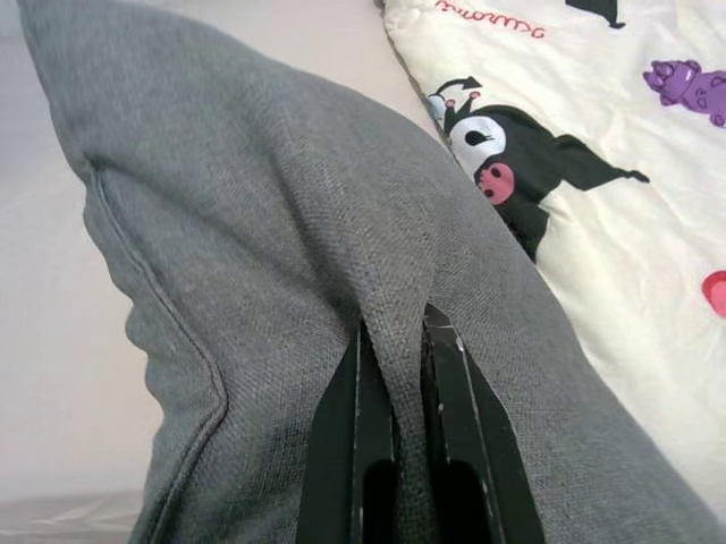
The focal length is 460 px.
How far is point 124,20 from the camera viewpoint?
0.589 feet

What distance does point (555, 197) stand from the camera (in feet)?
1.332

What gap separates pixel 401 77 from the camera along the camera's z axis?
597mm

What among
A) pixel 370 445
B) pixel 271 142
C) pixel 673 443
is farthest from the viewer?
pixel 673 443

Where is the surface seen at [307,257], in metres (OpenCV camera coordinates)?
(-0.016, -0.004, 0.121)

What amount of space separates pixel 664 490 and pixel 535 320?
54mm

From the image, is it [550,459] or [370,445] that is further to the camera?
[550,459]

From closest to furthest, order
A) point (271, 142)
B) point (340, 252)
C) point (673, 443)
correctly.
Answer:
point (340, 252), point (271, 142), point (673, 443)

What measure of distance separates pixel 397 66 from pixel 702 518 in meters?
0.598

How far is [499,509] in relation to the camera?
0.201 feet

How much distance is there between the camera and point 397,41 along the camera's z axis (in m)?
0.624

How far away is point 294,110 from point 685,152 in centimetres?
48.2

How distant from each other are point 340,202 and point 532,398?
0.070 m

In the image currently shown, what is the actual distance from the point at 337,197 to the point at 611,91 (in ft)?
1.749

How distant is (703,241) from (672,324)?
0.327 ft

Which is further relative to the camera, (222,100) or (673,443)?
(673,443)

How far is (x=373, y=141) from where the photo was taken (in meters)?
0.153

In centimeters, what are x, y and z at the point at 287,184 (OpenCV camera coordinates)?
(-2.2, -2.3, 12.6)

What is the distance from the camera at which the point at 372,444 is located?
71mm

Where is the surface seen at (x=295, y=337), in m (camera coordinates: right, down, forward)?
(-0.018, 0.016, 0.115)

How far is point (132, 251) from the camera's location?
14.6cm

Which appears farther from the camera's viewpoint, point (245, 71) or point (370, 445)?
point (245, 71)

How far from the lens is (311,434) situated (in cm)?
7.4
